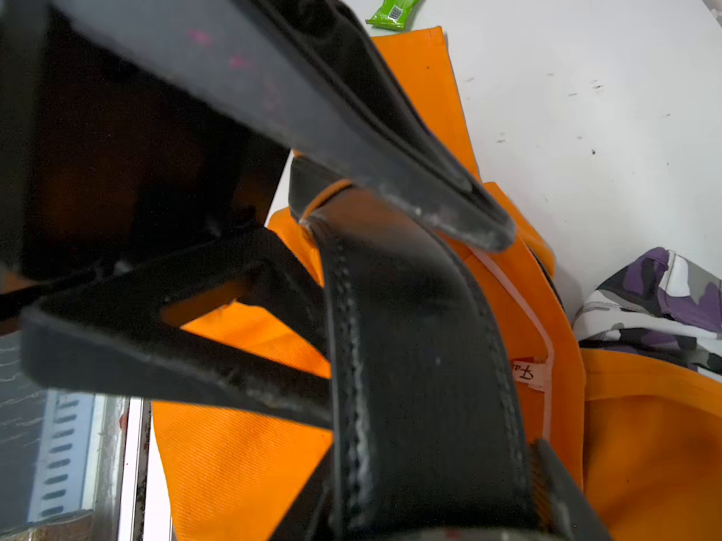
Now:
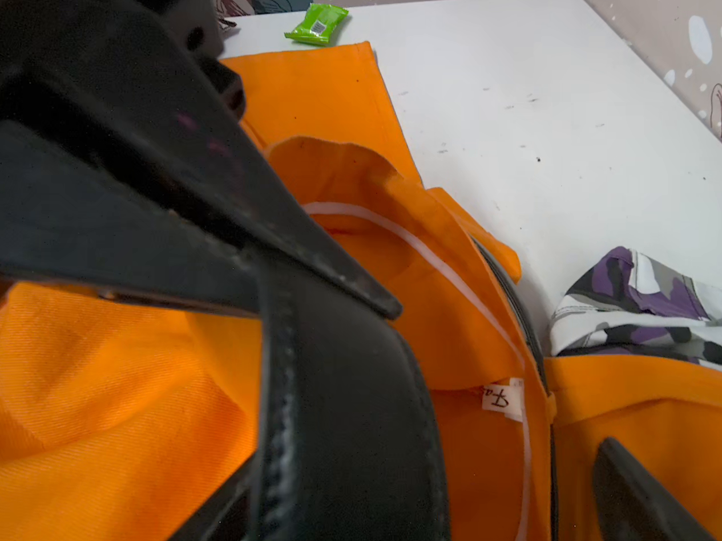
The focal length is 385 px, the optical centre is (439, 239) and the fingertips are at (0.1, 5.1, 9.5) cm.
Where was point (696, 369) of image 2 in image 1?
[691, 375]
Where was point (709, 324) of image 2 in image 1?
[721, 336]
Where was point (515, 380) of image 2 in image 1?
[540, 359]
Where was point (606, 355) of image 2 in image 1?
[614, 351]
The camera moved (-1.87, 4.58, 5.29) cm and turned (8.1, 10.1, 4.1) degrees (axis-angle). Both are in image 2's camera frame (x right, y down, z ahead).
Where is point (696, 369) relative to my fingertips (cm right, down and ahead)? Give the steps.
Same point in image 1: (691, 375)
Lens distortion: small
Corrected for the turn = (691, 375) rotated by (-8.1, -10.1, -4.1) degrees = (624, 407)
Shift in x = 624 - 696 = -72 px
Pixels from centre = 624 - 439 = 185 px
Depth = (focal length * move right - pixels from centre * move ahead) / shift = (385 * (-1.87) - 185 * 5.29) / (-72) = (-719.95 - 978.65) / (-72) = -1698.6 / (-72) = 23.6 cm
Right of the camera ~ 15.8 cm
Down from the camera ~ 7.5 cm
Offset = (right, down, depth) - fingertips = (15.8, 7.5, 23.6) - (0.1, 5.1, 9.5) = (15.7, 2.4, 14.1) cm
If I closed now, would that point be between the fingertips? no
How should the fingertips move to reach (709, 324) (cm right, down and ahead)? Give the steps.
Same point in image 1: (721, 336)
Lens distortion: small
Corrected for the turn = (721, 336) rotated by (-8.1, -10.1, -4.1) degrees = (644, 365)
Shift in x = 644 - 709 = -65 px
Pixels from centre = 644 - 439 = 205 px
Depth = (focal length * move right - pixels from centre * move ahead) / shift = (385 * (-1.87) - 205 * 5.29) / (-65) = (-719.95 - 1084.45) / (-65) = -1804.4 / (-65) = 27.8 cm
Right of the camera ~ 19.5 cm
Down from the camera ~ 5.7 cm
Offset = (right, down, depth) - fingertips = (19.5, 5.7, 27.8) - (0.1, 5.1, 9.5) = (19.4, 0.6, 18.3) cm
If I closed now, would that point be between the fingertips? no
